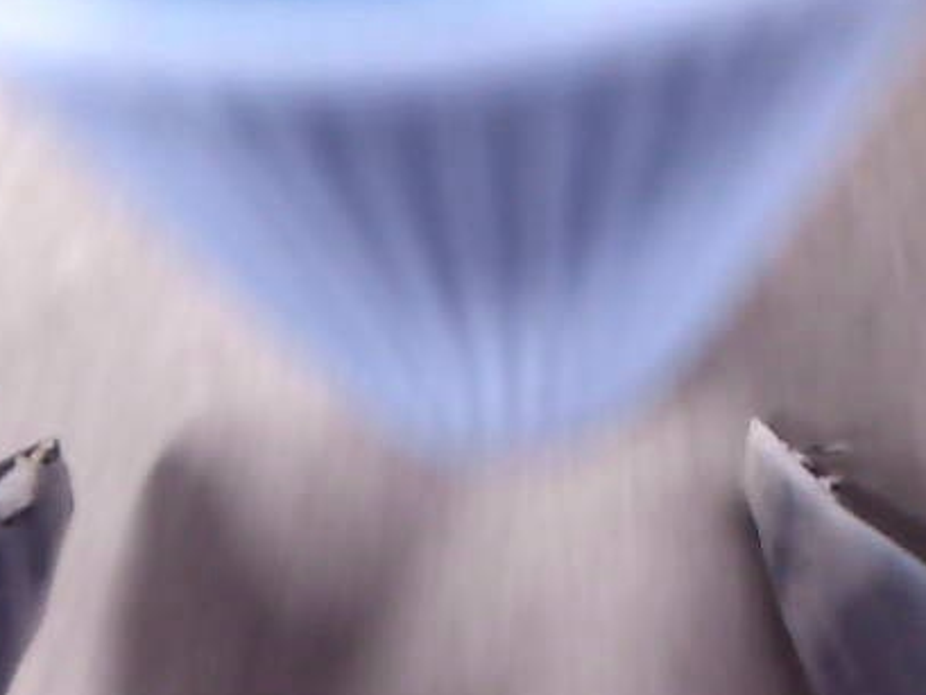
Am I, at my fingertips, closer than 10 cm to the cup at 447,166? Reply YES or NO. YES.
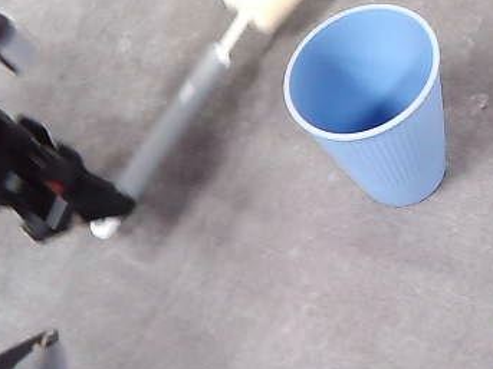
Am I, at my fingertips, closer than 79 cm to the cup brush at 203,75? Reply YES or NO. YES.
